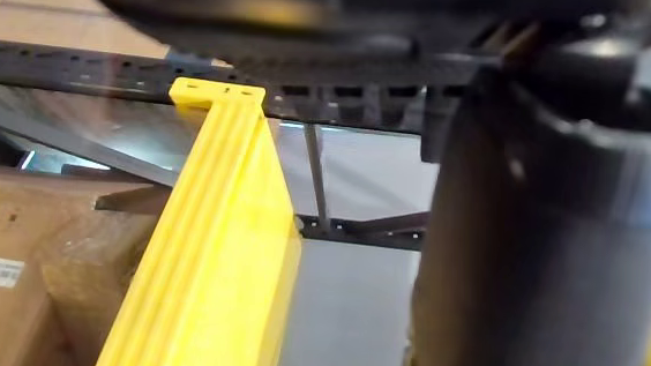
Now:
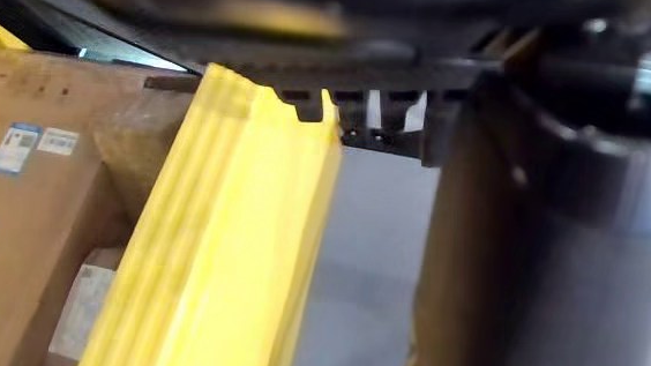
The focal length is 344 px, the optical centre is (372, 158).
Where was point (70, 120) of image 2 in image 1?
[16, 249]
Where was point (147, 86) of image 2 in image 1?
[99, 207]
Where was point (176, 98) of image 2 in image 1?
[130, 220]
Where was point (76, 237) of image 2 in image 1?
out of view
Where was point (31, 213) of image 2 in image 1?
out of view
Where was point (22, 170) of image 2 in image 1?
out of view
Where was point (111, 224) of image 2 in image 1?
[53, 359]
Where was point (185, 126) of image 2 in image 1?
[139, 276]
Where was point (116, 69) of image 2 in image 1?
[67, 190]
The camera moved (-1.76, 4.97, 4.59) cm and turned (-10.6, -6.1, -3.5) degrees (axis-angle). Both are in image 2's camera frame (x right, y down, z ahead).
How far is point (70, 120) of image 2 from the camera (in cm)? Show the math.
Match in image 1: (16, 249)
Lens distortion: small
Without the rotation = (16, 249) rotated by (10.6, 6.1, 3.5) degrees = (89, 160)
Parallax in y = 160 − 120 = 40 px
Pixels from centre = 160 − 158 = 2 px
Depth = (focal length × move down − pixels from centre × move ahead) ÷ parallax = (344 × 4.97 − 2 × 4.59) ÷ 40 = (1709.68 − 9.18) ÷ 40 = 1700.5 ÷ 40 = 42.5 cm
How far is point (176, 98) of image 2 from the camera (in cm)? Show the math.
Match in image 1: (130, 220)
Lens distortion: small
Without the rotation = (130, 220) rotated by (10.6, 6.1, 3.5) degrees = (182, 141)
Parallax in y = 141 − 98 = 43 px
Pixels from centre = 141 − 158 = -17 px
Depth = (focal length × move down − pixels from centre × move ahead) ÷ parallax = (344 × 4.97 − (-17) × 4.59) ÷ 43 = (1709.68 − (-78.03)) ÷ 43 = 1787.71 ÷ 43 = 41.6 cm
